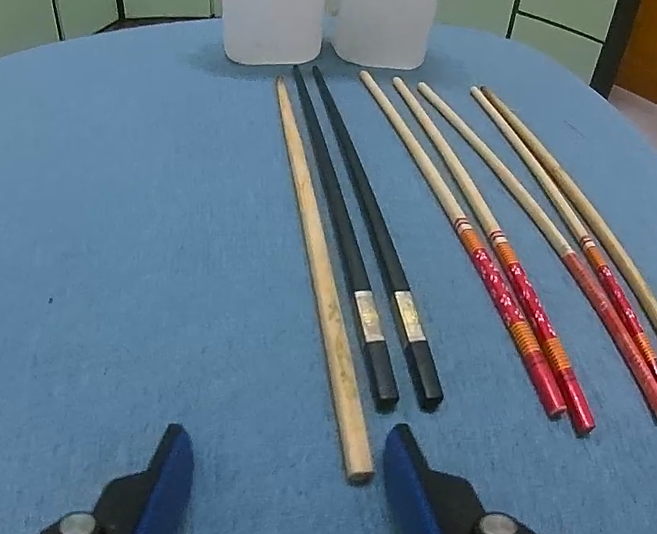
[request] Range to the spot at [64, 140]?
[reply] 0.225 meters
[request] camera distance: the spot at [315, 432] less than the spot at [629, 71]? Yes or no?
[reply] yes
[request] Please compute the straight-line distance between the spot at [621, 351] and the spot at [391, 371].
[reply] 0.098 meters
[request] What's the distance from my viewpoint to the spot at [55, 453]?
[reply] 0.111 meters
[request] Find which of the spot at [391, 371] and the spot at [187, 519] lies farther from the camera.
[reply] the spot at [391, 371]
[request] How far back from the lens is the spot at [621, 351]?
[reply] 0.157 meters
